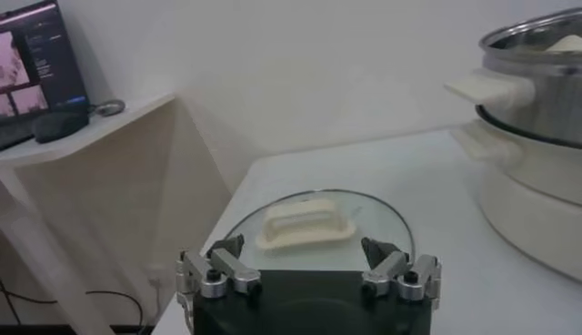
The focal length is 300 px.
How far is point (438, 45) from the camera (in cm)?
59.9
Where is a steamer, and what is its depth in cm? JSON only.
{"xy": [536, 101], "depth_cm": 24.8}
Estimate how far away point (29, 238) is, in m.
0.888
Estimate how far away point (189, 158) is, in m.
0.815
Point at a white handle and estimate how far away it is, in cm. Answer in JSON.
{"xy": [305, 223], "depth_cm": 39.8}
